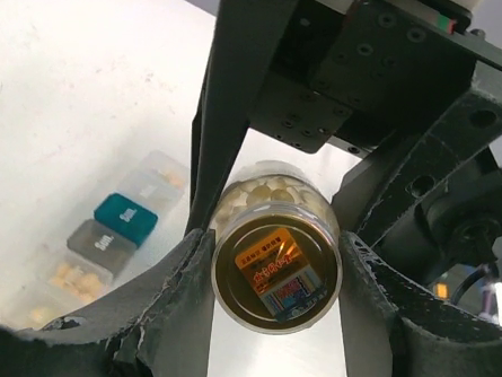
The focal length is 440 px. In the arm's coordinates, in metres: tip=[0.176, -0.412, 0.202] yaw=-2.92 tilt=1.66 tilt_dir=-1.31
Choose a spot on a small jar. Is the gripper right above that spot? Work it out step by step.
Small jar: pixel (275, 261)
Spot straight below the gripper: (278, 240)
Offset right in the image: about -0.004 m
Offset up in the image: about -0.014 m
Image right, in the arm's axes = (cos(yaw), sin(yaw)) = (cos(-2.92), sin(-2.92)) = (-0.976, -0.220)
Image up, in the arm's axes = (-sin(yaw), cos(yaw)) = (0.220, -0.976)
Move = offset right * image right + offset up * image up = -0.004 * (-0.976, -0.220) + (-0.014) * (0.220, -0.976) = (0.001, 0.015) m
New position = tip + move = (0.176, -0.412) + (0.001, 0.015) = (0.177, -0.397) m
Length of the move = sqrt(0.001^2 + 0.015^2) = 0.015 m
Lined up (within 0.02 m)? 0.015 < 0.02, so yes
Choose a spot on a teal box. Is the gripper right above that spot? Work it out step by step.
Teal box: pixel (123, 216)
Spot straight below the gripper: (278, 240)
Offset right in the image: about -0.056 m
Offset up in the image: about 0.111 m
Image right, in the arm's axes = (cos(yaw), sin(yaw)) = (cos(-2.92), sin(-2.92)) = (-0.976, -0.220)
Image up, in the arm's axes = (-sin(yaw), cos(yaw)) = (0.220, -0.976)
Move = offset right * image right + offset up * image up = -0.056 * (-0.976, -0.220) + 0.111 * (0.220, -0.976) = (0.079, -0.096) m
New position = tip + move = (0.176, -0.412) + (0.079, -0.096) = (0.255, -0.508) m
Length of the move = sqrt(0.079^2 + (-0.096)^2) = 0.124 m
Lined up (within 0.02 m)? 0.124 >= 0.02, so no
